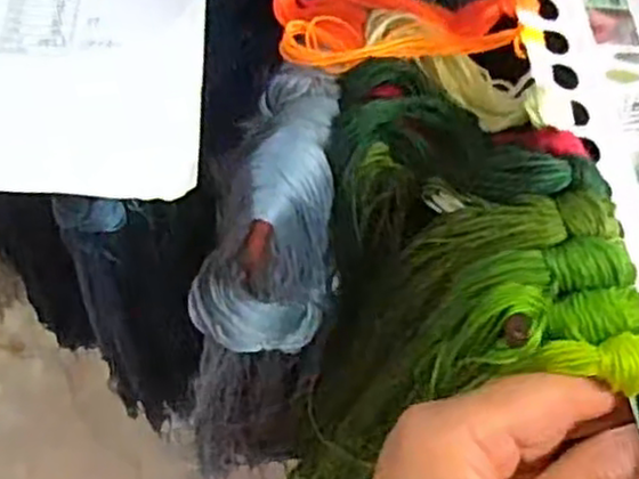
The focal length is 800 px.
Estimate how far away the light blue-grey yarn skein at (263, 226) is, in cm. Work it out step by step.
Endpoints: (324, 72), (239, 354)
Real size: about 13.0 cm
Apparent size = sqrt((324 - 239)^2 + (354 - 72)^2) = 295 px
Distance = focal length * real size / apparent size = 800 * 13.0 / 295 = 35.3 cm
